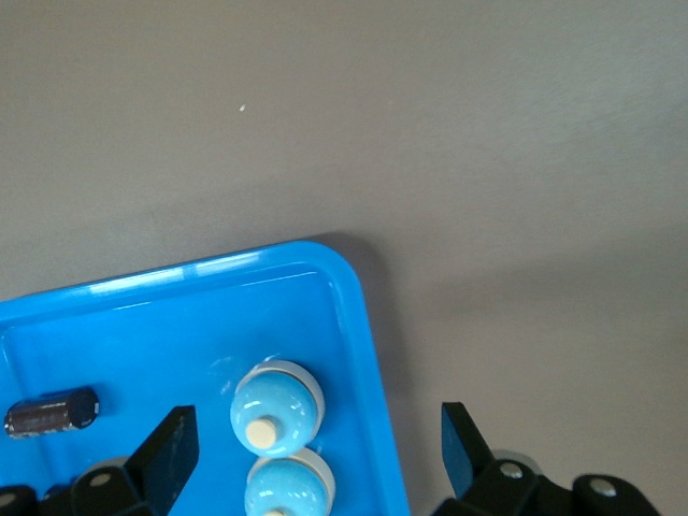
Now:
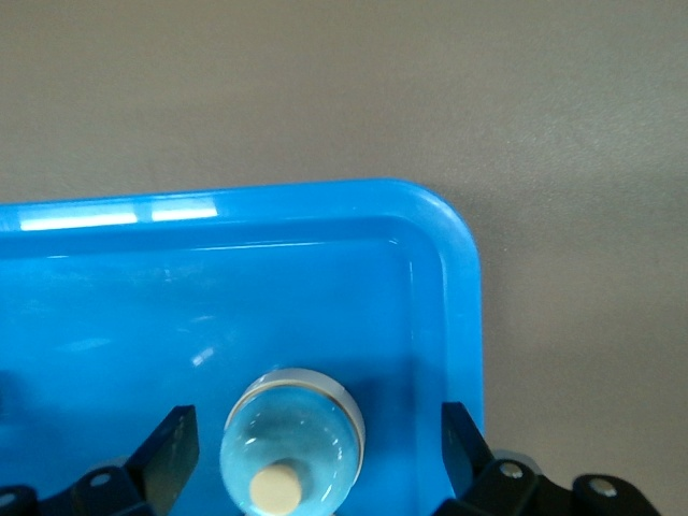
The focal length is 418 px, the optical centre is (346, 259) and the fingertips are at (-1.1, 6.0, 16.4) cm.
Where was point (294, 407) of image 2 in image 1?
[271, 384]
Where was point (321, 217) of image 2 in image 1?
[266, 269]
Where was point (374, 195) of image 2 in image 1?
[292, 252]
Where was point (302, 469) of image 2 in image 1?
[276, 420]
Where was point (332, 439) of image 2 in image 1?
[294, 401]
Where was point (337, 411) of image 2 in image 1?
[297, 384]
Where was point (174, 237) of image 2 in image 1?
[187, 288]
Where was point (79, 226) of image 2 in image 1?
[127, 289]
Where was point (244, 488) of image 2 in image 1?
[243, 432]
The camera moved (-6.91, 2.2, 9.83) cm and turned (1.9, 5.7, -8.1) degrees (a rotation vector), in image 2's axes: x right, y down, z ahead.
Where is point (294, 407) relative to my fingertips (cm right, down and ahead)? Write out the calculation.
Same point in image 1: (271, 384)
Lens distortion: small
Corrected for the turn = (271, 384) rotated by (-1.9, -5.7, 8.1) degrees = (208, 387)
Disparity in x = 208 - 294 = -86 px
Pixels from centre = 208 - 346 = -138 px
Depth = (focal length · move right - pixels from centre · move ahead) / disparity = (418 · (-6.91) - (-138) · 9.83) / (-86) = (-2888.38 - (-1356.54)) / (-86) = -1531.84 / (-86) = 17.8 cm
Right of the camera = (x - centre x) · depth / focal length = (294 - 346) · 17.8 / 418 = -2.2 cm
Down from the camera = (y - centre y) · depth / focal length = (407 - 259) · 17.8 / 418 = 6.3 cm
Offset = (right, down, depth) - fingertips = (-2.2, 6.3, 17.8) - (-1.1, 6.0, 16.4) = (-1.1, 0.3, 1.4) cm
Between the fingers? maybe
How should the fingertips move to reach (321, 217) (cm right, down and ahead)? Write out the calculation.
Same point in image 1: (266, 269)
Lens distortion: small
Corrected for the turn = (266, 269) rotated by (-1.9, -5.7, 8.1) degrees = (220, 269)
Disparity in x = 220 - 321 = -101 px
Pixels from centre = 220 - 346 = -126 px
Depth = (focal length · move right - pixels from centre · move ahead) / disparity = (418 · (-6.91) - (-126) · 9.83) / (-101) = (-2888.38 - (-1238.58)) / (-101) = -1649.8 / (-101) = 16.3 cm
Right of the camera = (x - centre x) · depth / focal length = (321 - 346) · 16.3 / 418 = -1.0 cm
Down from the camera = (y - centre y) · depth / focal length = (217 - 259) · 16.3 / 418 = -1.6 cm
Offset = (right, down, depth) - fingertips = (-1.0, -1.6, 16.3) - (-1.1, 6.0, 16.4) = (0.1, -7.6, -0.1) cm
Between the fingers? no
